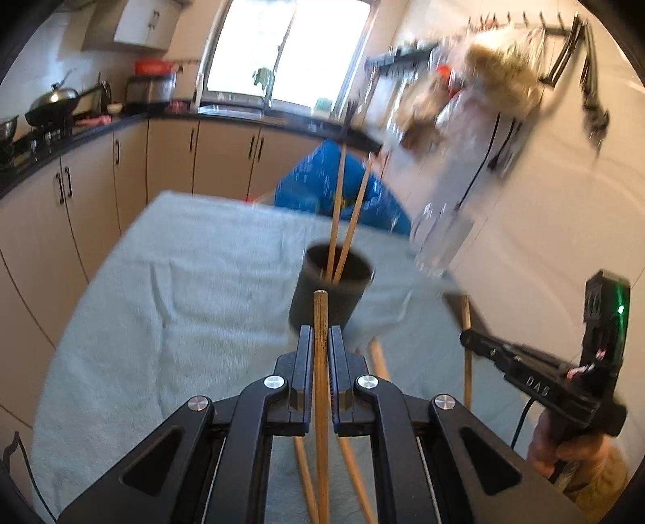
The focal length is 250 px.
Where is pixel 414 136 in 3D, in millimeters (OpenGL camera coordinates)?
(409, 583, -928)

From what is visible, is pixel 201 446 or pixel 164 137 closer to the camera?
pixel 201 446

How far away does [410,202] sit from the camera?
99.3cm

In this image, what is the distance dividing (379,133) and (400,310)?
4.421 ft

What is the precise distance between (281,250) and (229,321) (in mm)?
177

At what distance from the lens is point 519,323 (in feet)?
1.46

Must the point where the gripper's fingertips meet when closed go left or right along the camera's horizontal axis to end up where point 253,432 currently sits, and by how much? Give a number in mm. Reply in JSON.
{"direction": "left", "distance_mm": 18}

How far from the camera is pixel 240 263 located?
1.203 feet

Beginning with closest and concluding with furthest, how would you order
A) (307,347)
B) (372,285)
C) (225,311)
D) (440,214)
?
1. (307,347)
2. (225,311)
3. (372,285)
4. (440,214)

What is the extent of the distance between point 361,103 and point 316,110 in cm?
36.0

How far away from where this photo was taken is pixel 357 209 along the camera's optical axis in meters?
0.29

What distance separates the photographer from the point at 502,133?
1.635ft

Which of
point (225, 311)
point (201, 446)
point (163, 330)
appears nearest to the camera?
point (201, 446)

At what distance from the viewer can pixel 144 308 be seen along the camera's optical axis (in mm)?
247

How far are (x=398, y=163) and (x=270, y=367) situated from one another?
115.9 cm

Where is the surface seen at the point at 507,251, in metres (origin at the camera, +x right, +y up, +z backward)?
(0.485, 0.046, -0.511)

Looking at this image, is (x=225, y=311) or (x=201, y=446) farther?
(x=225, y=311)

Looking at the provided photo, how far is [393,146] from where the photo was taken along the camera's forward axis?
46.24 inches

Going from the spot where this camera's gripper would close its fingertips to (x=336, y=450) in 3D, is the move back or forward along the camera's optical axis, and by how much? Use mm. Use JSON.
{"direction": "forward", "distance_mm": 67}

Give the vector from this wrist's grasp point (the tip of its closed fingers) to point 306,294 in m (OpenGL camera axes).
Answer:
(-0.016, 0.007, -0.138)

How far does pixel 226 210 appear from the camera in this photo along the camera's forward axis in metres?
0.47

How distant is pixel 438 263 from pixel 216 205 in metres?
0.50

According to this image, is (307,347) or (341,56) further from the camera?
(341,56)

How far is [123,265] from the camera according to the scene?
276mm

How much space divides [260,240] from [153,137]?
4.349ft

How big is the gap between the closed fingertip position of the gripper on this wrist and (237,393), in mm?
151

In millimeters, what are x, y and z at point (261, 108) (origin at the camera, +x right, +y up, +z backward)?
(-427, 1150, -1474)
